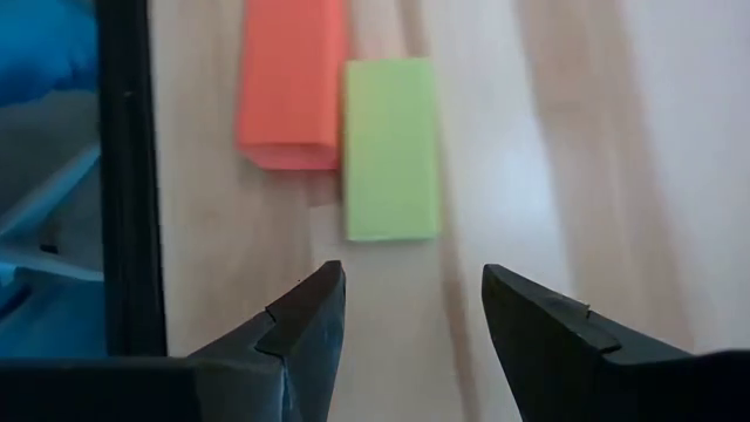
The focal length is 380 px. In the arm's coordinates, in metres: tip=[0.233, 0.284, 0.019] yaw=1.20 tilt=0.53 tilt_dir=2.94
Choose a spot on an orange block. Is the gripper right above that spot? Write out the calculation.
Orange block: pixel (291, 82)
Spot straight below the gripper: (416, 276)
Error right in the picture ≈ -0.037 m
Error up in the picture ≈ 0.056 m
Picture right, in the arm's axes = (cos(yaw), sin(yaw)) = (cos(1.20), sin(1.20)) = (0.362, 0.932)
Picture up, in the arm's axes = (-sin(yaw), cos(yaw)) = (-0.932, 0.362)
Move = error right * picture right + error up * picture up = -0.037 * (0.362, 0.932) + 0.056 * (-0.932, 0.362) = (-0.066, -0.014) m
Goal = tip + move = (0.233, 0.284) + (-0.066, -0.014) = (0.167, 0.270) m
Distance to move = sqrt((-0.066)^2 + (-0.014)^2) = 0.067 m
Lined up (within 0.02 m)? 0.067 >= 0.02, so no
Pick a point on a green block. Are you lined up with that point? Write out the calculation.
Green block: pixel (389, 149)
Spot straight below the gripper: (416, 276)
Error right in the picture ≈ -0.008 m
Error up in the picture ≈ 0.041 m
Picture right, in the arm's axes = (cos(yaw), sin(yaw)) = (cos(1.20), sin(1.20)) = (0.362, 0.932)
Picture up, in the arm's axes = (-sin(yaw), cos(yaw)) = (-0.932, 0.362)
Move = error right * picture right + error up * picture up = -0.008 * (0.362, 0.932) + 0.041 * (-0.932, 0.362) = (-0.041, 0.007) m
Goal = tip + move = (0.233, 0.284) + (-0.041, 0.007) = (0.192, 0.291) m
Distance to move = sqrt((-0.041)^2 + 0.007^2) = 0.042 m
Lined up (within 0.02 m)? 0.042 >= 0.02, so no
